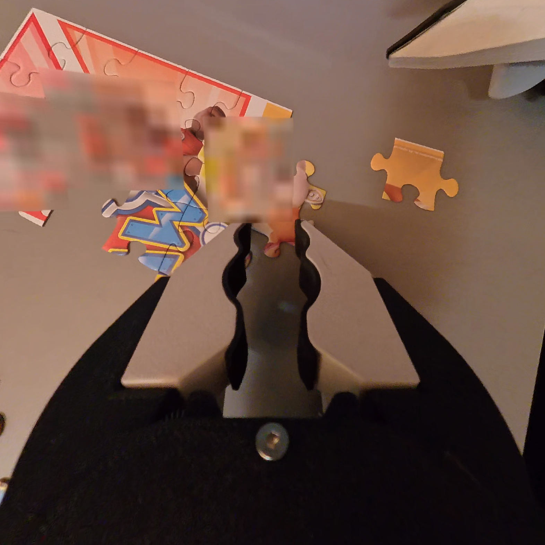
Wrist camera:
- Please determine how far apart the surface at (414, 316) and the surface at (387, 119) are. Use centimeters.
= 13.9
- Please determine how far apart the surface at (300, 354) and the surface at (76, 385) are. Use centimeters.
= 10.0
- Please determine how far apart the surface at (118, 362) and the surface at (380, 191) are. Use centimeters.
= 15.3
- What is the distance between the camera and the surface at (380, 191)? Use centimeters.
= 16.0
